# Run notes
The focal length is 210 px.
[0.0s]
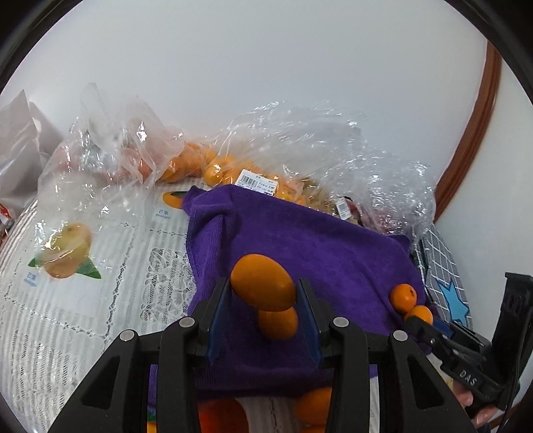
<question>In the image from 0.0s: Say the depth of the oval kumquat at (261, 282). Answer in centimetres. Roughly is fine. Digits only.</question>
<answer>11</answer>
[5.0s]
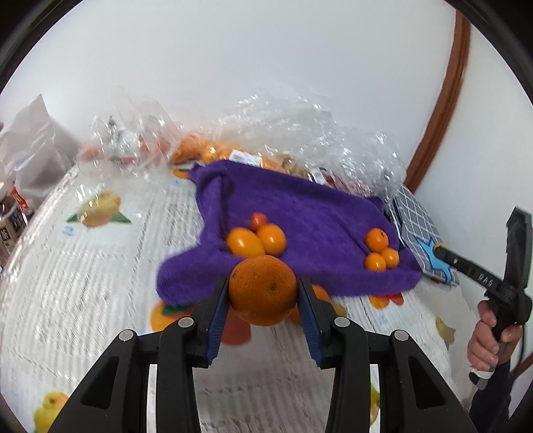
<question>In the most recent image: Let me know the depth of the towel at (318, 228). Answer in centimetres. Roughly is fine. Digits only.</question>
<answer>31</answer>
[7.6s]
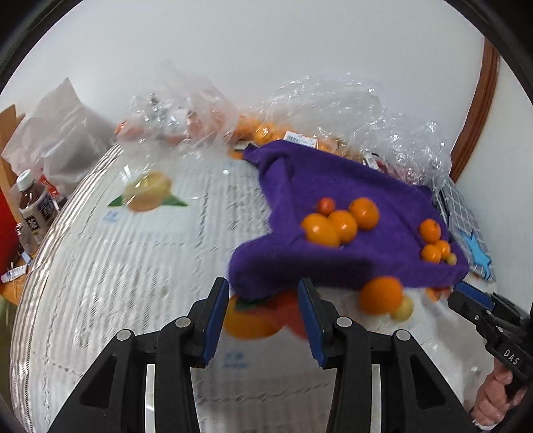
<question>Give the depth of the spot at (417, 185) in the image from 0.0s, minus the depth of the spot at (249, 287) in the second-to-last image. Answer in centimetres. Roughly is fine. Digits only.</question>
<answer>20</answer>
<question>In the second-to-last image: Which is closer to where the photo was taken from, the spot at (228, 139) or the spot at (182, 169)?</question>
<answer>spot at (182, 169)</answer>
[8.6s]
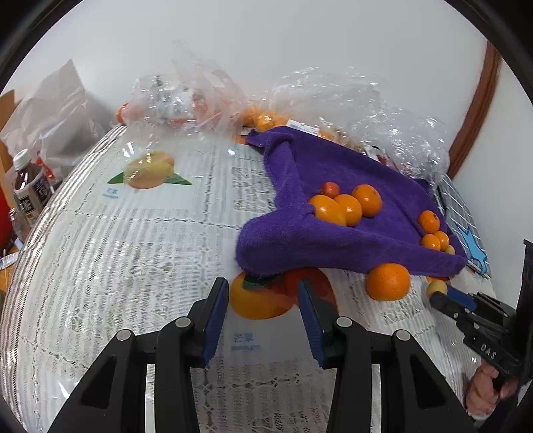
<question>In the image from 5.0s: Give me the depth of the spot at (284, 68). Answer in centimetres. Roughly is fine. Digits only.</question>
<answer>35</answer>
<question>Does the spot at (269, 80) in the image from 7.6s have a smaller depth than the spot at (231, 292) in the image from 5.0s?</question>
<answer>no</answer>
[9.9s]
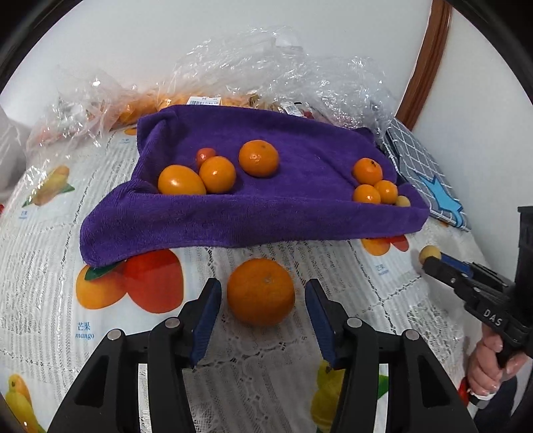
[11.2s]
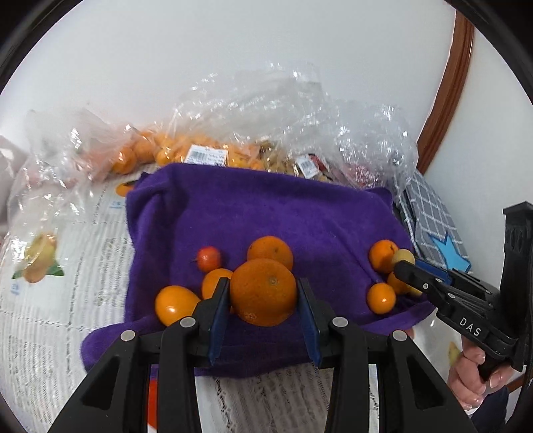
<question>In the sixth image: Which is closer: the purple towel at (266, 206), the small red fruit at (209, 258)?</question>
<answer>small red fruit</answer>
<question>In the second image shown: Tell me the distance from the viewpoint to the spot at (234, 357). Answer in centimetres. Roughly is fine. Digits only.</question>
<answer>14</answer>
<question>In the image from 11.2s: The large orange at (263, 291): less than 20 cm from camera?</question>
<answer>yes</answer>
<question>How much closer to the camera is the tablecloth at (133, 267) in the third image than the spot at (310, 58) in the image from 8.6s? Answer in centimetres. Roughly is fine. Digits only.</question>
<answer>17</answer>
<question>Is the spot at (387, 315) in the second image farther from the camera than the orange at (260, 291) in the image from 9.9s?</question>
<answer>yes</answer>
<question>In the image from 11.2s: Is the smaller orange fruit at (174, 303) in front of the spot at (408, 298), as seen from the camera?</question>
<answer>yes</answer>
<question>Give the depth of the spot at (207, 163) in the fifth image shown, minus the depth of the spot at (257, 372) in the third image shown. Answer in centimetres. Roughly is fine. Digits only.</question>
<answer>5</answer>
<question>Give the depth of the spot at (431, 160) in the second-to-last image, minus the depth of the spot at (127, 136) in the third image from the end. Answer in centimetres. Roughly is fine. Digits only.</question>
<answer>23</answer>
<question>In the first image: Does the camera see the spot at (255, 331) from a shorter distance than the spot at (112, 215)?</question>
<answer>yes</answer>
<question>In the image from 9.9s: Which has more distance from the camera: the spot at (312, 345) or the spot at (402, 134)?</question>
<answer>spot at (402, 134)</answer>
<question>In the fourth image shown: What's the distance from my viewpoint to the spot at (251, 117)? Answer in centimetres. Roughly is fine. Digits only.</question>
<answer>33</answer>
